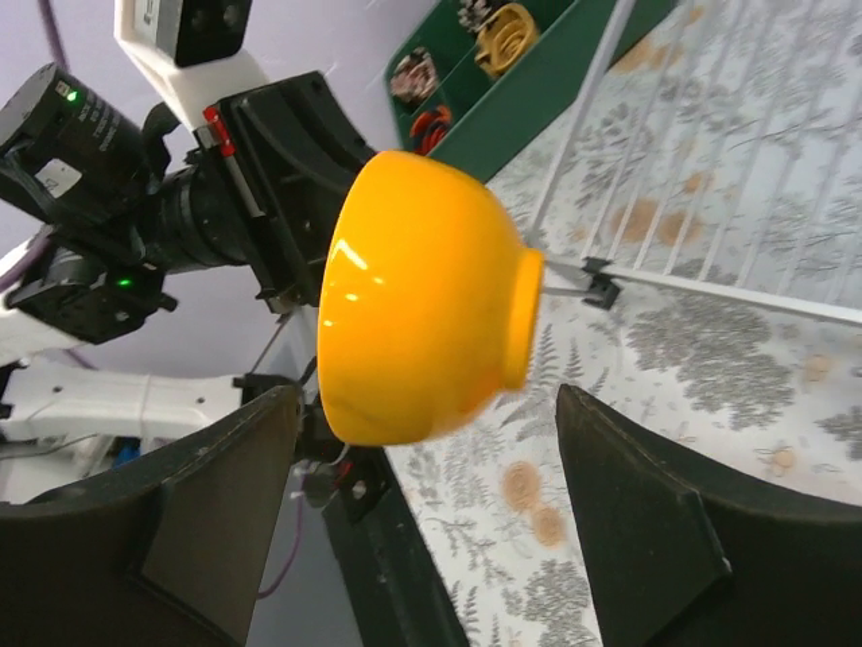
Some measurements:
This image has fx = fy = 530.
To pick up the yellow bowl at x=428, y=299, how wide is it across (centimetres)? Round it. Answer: 7 cm
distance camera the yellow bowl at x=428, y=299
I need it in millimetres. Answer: 153 mm
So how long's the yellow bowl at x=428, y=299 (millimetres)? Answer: 93 mm
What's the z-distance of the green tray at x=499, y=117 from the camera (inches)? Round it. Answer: 21 in
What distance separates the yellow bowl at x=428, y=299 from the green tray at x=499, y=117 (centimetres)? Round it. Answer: 43 cm
